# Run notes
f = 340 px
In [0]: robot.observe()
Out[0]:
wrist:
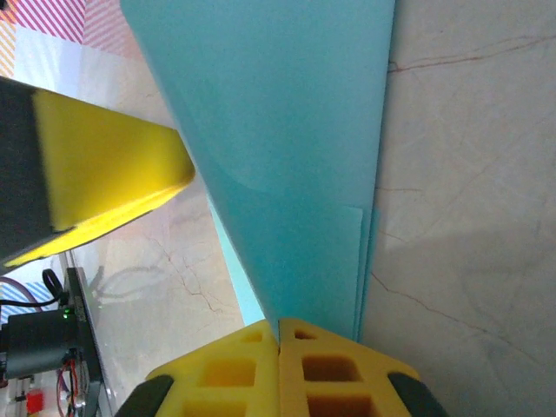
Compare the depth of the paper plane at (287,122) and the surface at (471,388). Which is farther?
The paper plane at (287,122).
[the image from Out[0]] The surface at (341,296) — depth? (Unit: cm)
8.7 cm.
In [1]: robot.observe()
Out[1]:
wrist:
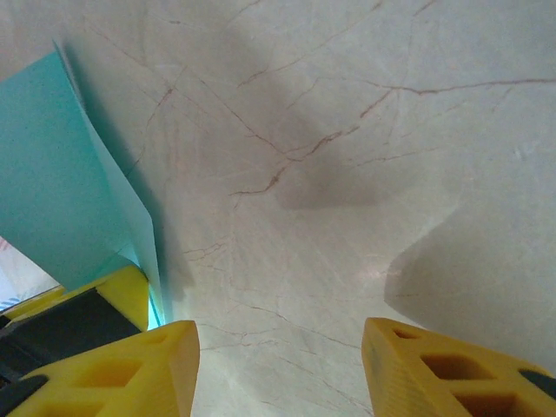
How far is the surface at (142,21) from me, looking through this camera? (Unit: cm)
12.1 cm.
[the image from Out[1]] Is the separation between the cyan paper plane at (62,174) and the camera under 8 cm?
No.
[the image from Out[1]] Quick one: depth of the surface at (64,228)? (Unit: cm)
18.4 cm.
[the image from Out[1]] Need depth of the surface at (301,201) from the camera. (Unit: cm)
10.6 cm.
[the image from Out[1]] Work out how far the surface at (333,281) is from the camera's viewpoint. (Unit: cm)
11.0 cm.
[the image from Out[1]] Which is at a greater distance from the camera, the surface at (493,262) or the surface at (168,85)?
The surface at (168,85).
